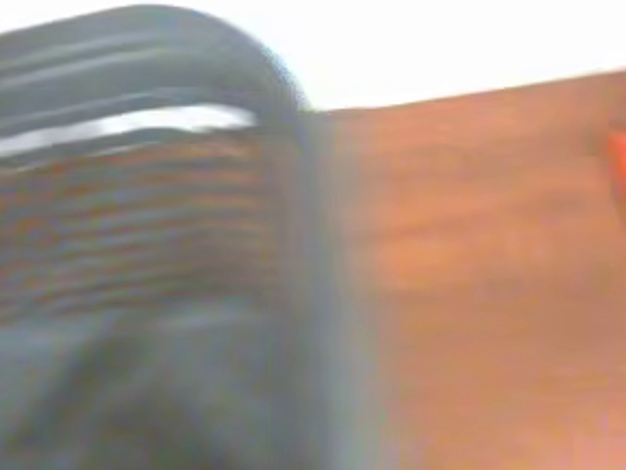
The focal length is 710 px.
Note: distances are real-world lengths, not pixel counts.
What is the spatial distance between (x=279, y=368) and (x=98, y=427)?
0.128m

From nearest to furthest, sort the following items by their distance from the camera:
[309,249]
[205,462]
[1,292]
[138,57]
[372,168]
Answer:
[309,249] → [138,57] → [205,462] → [1,292] → [372,168]

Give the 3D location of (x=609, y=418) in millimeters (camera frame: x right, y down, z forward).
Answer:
(185, 116, 452)

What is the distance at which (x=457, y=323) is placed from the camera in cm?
48.5

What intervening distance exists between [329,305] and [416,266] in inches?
11.37

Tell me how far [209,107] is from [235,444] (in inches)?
10.02

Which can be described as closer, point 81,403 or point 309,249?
point 309,249

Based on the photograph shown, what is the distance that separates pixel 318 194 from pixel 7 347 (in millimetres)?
336

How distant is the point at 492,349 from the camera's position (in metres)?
0.476

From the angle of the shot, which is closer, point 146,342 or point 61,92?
point 61,92

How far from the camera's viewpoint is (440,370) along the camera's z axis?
0.474m

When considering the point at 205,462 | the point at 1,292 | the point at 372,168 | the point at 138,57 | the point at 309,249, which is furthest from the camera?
the point at 372,168

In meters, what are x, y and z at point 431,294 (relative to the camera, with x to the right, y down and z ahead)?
(0.080, 0.042, 0.494)

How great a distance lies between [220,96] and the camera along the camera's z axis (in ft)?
0.861

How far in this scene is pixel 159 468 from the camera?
0.443 meters

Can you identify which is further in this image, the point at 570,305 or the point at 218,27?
the point at 570,305

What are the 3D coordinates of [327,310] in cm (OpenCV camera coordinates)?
(0.4, 2.3, 22.0)

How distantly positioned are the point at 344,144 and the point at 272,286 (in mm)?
134

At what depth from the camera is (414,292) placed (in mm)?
496

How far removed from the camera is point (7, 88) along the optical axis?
26.3cm

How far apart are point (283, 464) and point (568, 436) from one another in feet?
0.591

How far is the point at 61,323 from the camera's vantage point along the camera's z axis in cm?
48.0

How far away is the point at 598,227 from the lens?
0.499m
